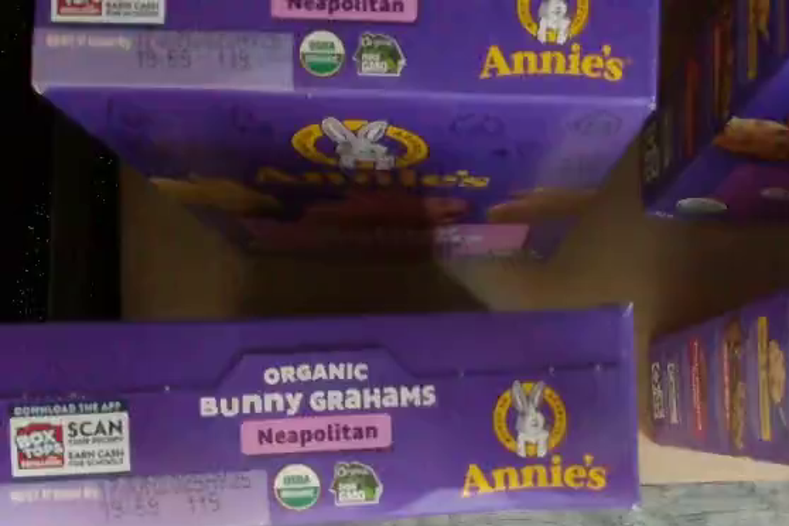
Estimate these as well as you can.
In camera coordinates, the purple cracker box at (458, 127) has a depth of 20.4 cm.
